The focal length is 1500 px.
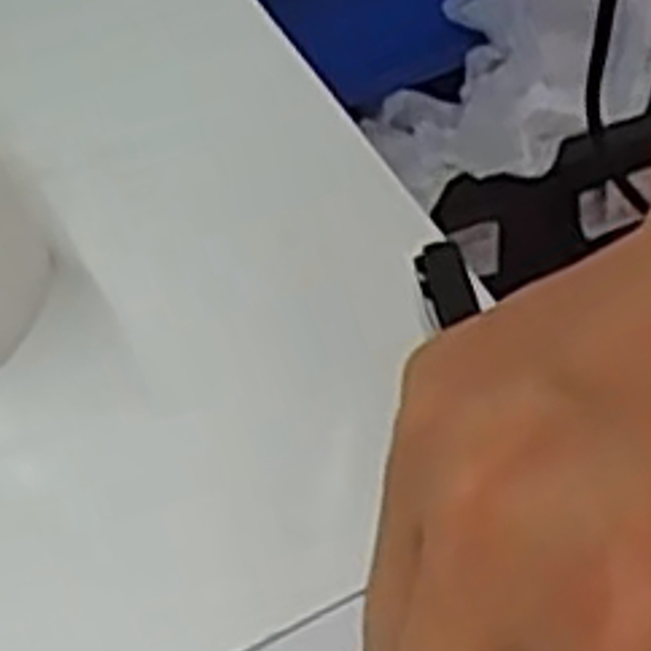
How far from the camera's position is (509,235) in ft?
3.081

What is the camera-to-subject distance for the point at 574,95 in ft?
2.968

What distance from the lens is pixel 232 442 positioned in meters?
0.309

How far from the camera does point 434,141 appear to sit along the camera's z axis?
2.975 ft

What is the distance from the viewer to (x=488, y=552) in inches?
6.55

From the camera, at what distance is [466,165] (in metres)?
0.888

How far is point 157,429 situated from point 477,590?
0.153 meters

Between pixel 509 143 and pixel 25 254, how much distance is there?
24.08 inches

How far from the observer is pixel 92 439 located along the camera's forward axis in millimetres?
309

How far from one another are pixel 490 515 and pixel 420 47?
0.783m

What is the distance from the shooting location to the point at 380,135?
0.936 meters

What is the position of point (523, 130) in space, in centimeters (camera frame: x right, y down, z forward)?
(11.8, -11.6, 88.4)

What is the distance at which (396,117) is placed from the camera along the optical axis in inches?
37.12

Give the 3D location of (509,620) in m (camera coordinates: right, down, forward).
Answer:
(0.020, 0.032, 0.164)

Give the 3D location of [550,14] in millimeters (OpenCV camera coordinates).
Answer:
(135, -187, 888)
